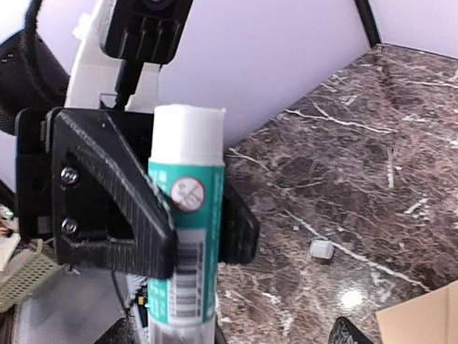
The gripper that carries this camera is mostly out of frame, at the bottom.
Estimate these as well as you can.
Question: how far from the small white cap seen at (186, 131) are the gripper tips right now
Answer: 6.5 cm

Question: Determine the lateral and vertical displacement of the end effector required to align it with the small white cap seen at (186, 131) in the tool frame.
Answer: left: 1.2 cm / up: 6.1 cm

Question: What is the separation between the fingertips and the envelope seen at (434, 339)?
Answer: 29.6 cm

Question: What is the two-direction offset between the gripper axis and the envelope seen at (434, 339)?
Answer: right: 21.4 cm / down: 18.1 cm

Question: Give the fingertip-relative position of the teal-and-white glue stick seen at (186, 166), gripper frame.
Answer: left: 1.2 cm / up: 5.2 cm / forward: 1.7 cm

